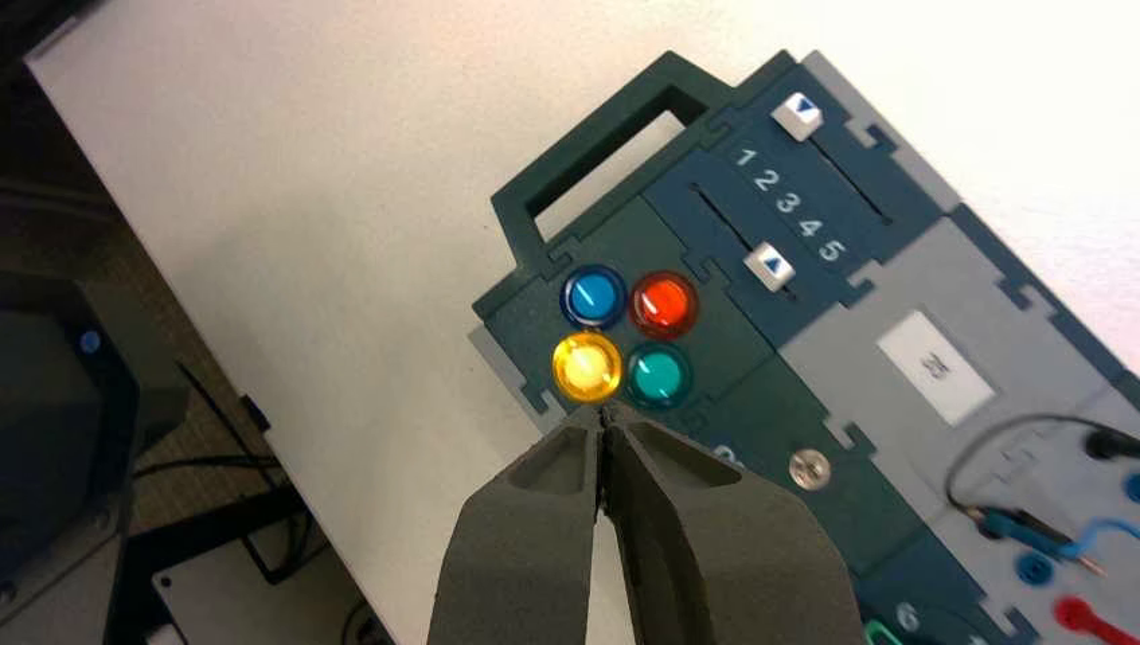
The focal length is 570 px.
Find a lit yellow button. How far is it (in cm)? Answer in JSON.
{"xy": [586, 367], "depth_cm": 27.0}
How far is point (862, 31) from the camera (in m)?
0.36
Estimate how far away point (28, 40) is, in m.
0.43
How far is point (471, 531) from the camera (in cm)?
7.6
